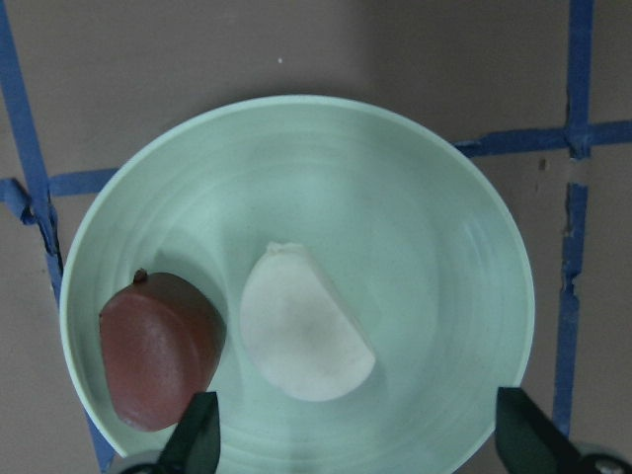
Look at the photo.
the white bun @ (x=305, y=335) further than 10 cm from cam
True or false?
true
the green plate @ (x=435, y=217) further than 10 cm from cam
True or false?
true
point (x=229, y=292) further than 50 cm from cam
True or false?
false
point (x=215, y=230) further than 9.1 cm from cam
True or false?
true
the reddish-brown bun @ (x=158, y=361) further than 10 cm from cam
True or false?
true
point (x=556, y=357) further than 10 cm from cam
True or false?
true
